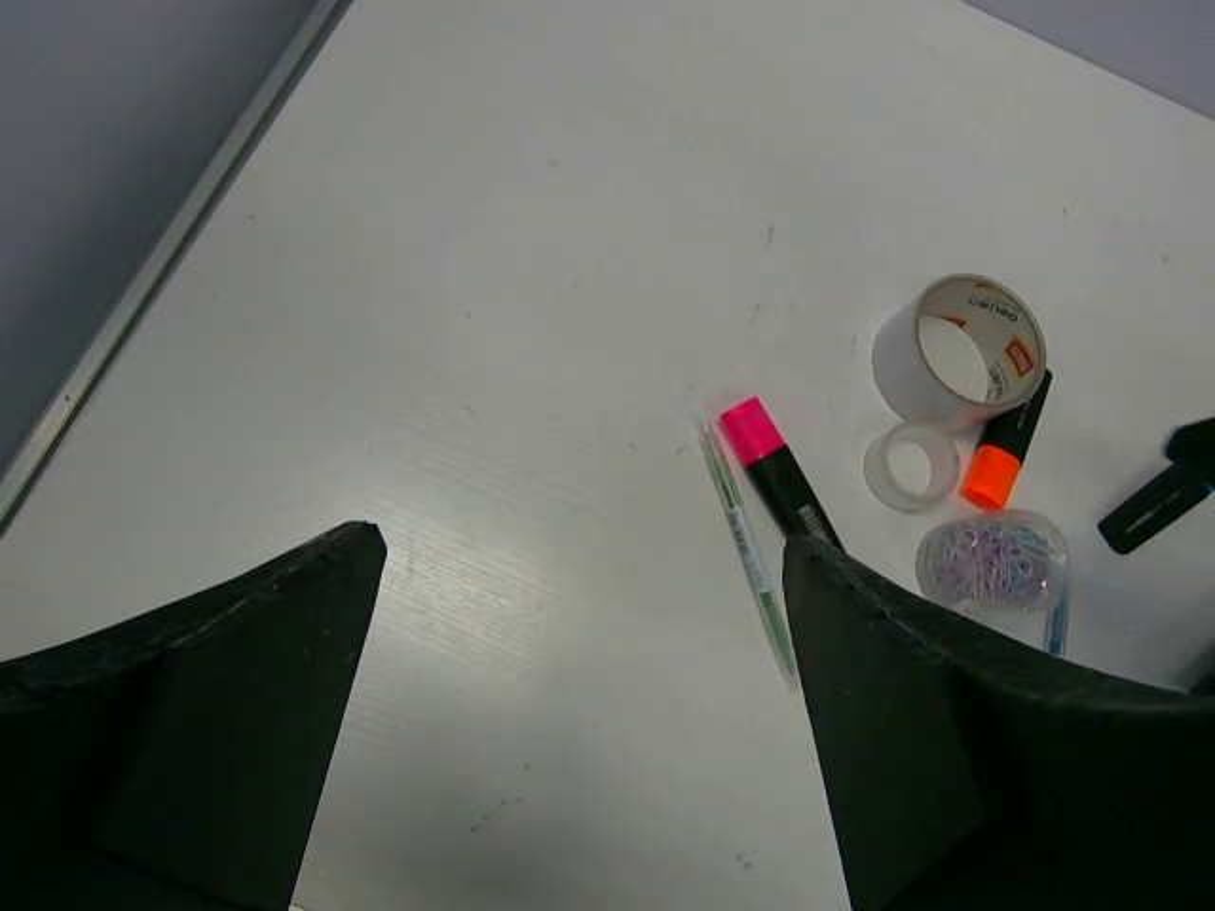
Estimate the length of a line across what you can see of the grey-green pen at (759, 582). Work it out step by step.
Physical size ≈ 15.2 cm
Edges: (703, 421), (797, 688)
Size in pixels = √((797 − 703)² + (688 − 421)²) = 283 px
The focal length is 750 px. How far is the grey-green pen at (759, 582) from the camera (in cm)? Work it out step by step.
Depth = focal length × physical size ÷ size in pixels = 750 × 15.2 ÷ 283 = 40.3 cm
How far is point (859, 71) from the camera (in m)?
0.513
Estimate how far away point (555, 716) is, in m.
0.366
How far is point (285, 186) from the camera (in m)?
0.415
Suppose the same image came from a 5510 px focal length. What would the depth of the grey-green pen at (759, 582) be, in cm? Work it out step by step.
Depth = focal length × physical size ÷ size in pixels = 5510 × 15.2 ÷ 283 = 295.9 cm
